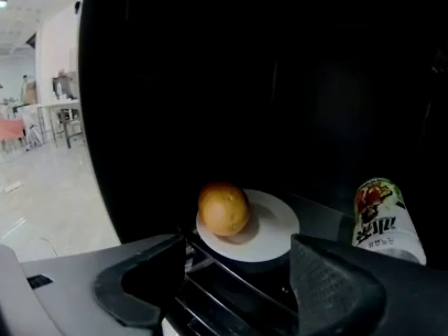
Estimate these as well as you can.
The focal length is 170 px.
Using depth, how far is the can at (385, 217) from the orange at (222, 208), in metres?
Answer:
Just about 0.194 m.
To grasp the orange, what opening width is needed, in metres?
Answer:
0.066 m or so.
